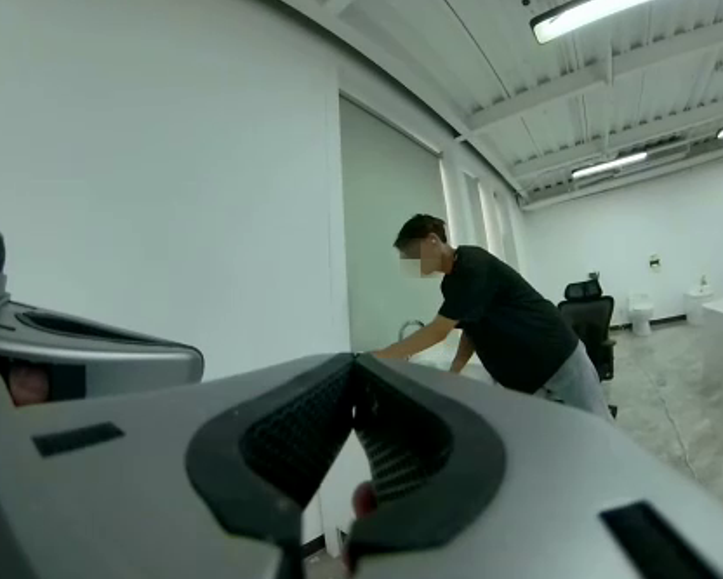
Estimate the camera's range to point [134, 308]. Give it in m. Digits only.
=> 0.62
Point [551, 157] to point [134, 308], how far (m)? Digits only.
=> 4.35
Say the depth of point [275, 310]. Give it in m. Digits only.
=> 0.95
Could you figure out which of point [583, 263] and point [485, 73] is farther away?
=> point [583, 263]
